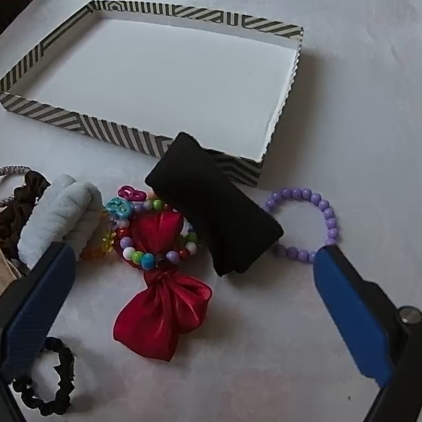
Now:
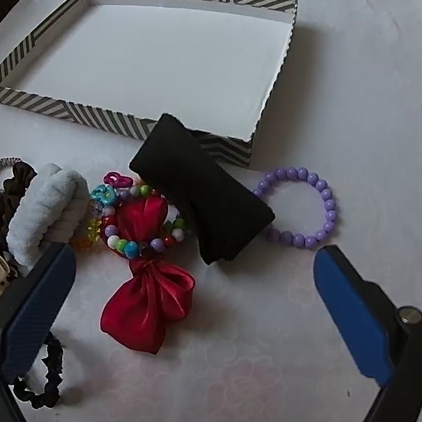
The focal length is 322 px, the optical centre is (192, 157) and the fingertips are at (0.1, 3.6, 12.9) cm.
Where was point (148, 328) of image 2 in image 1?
[163, 337]
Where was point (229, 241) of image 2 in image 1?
[245, 254]
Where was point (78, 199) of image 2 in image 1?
[93, 211]
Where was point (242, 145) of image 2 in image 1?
[253, 165]
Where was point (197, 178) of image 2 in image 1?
[213, 194]
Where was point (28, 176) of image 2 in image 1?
[40, 185]
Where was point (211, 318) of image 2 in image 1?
[221, 328]
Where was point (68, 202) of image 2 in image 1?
[83, 213]
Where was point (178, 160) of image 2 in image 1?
[195, 177]
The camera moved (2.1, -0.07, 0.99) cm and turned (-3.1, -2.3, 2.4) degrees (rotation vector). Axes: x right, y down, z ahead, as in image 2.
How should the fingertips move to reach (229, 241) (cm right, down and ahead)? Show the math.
In image 1: (245, 254)
Lens distortion: small
Without the rotation = (245, 254) rotated by (3.1, 2.3, -2.4) degrees = (261, 233)
Parallax in x = 261 - 229 = 32 px
Pixels from centre = 261 - 192 = 69 px
Depth = (focal length × move right - pixels from centre × move ahead) / parallax = (322 × 2.1 - 69 × 0.99) / 32 = (676.2 - 68.31) / 32 = 607.89 / 32 = 19.0 cm
Right of the camera ≈ 2.3 cm
Down from the camera ≈ 5.1 cm
Offset = (right, down, depth) - fingertips = (2.3, 5.1, 19.0) - (0.1, 3.6, 12.9) = (2.2, 1.5, 6.1) cm
Between the fingers? no
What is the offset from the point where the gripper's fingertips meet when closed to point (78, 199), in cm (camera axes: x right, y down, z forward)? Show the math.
In image 1: (93, 211)
Lens distortion: small
Without the rotation = (93, 211) rotated by (3.1, 2.3, -2.4) degrees = (110, 196)
Parallax in x = 110 - 78 = 32 px
Pixels from centre = 110 - 192 = -82 px
Depth = (focal length × move right - pixels from centre × move ahead) / parallax = (322 × 2.1 - (-82) × 0.99) / 32 = (676.2 - (-81.18)) / 32 = 757.38 / 32 = 23.7 cm
Right of the camera ≈ -8.8 cm
Down from the camera ≈ 3.3 cm
Offset = (right, down, depth) - fingertips = (-8.8, 3.3, 23.7) - (0.1, 3.6, 12.9) = (-8.9, -0.3, 10.8) cm
Between the fingers? no
